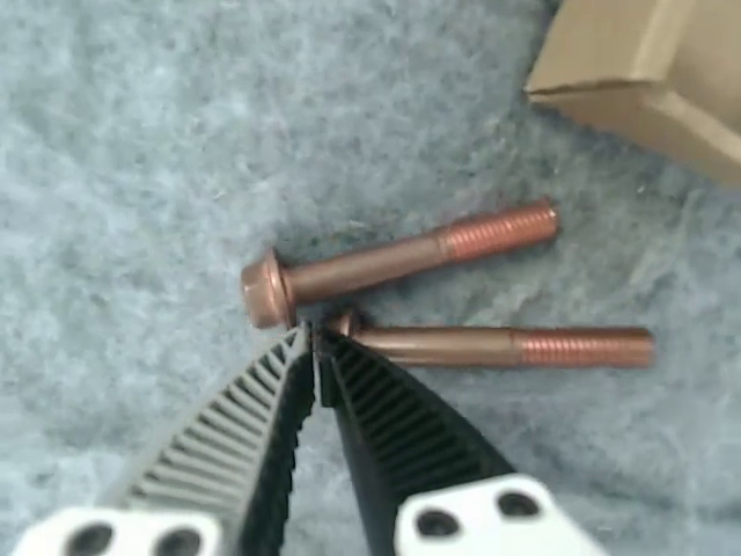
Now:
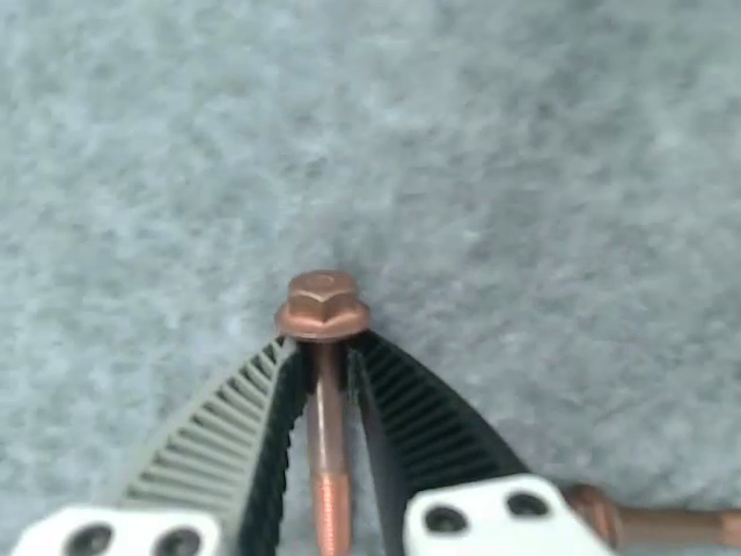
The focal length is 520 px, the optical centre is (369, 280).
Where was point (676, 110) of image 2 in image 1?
out of view
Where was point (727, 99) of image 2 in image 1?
out of view
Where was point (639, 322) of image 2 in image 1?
[408, 135]
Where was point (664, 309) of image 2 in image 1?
[431, 115]
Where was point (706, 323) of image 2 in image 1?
[483, 119]
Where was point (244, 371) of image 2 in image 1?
on the gripper
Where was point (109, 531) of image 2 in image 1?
on the gripper
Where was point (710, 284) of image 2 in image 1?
[475, 74]
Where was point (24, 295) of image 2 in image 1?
out of view
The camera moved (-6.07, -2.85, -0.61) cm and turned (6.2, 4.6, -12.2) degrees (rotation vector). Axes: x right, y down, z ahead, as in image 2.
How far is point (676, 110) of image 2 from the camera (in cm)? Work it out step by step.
Match in image 1: out of view, so can't triangulate
Estimated depth ~ 11.9 cm
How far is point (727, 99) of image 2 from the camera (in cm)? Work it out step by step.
Match in image 1: out of view, so can't triangulate
Estimated depth ~ 11.9 cm
